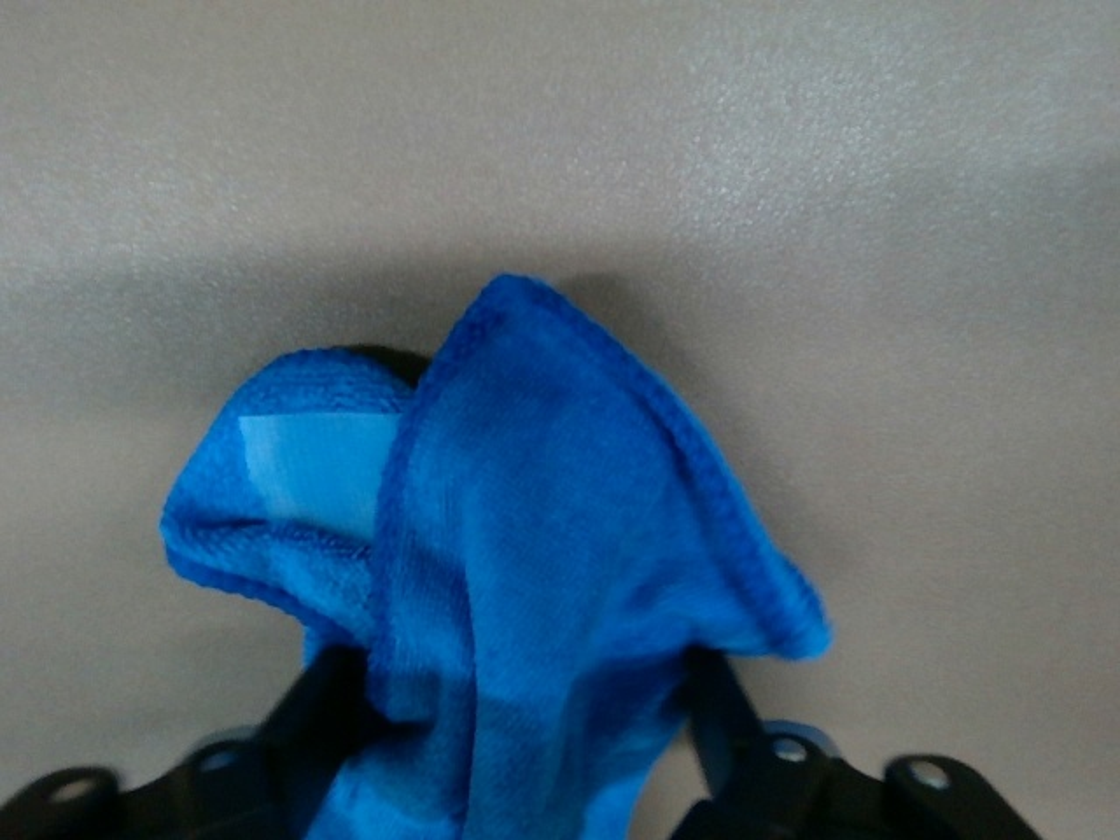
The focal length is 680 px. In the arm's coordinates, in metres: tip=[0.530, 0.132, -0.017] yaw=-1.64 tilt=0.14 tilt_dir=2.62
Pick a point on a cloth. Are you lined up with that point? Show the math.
Cloth: at (525, 578)
Where the gripper would land: (519, 669)
Gap right in the picture ≈ 0.007 m
Gap up in the picture ≈ 0.045 m
Picture right, in the arm's axes = (cos(yaw), sin(yaw)) = (cos(-1.64), sin(-1.64)) = (-0.069, -0.998)
Picture up, in the arm's axes = (-sin(yaw), cos(yaw)) = (0.998, -0.069)
Move = gap right × picture right + gap up × picture up = 0.007 × (-0.069, -0.998) + 0.045 × (0.998, -0.069) = (0.044, -0.010) m
New position = tip + move = (0.530, 0.132) + (0.044, -0.010) = (0.574, 0.122) m
Length of the move = √(0.044² + (-0.010)²) = 0.045 m
Lined up (within 0.02 m)? 0.045 ≥ 0.02, so no
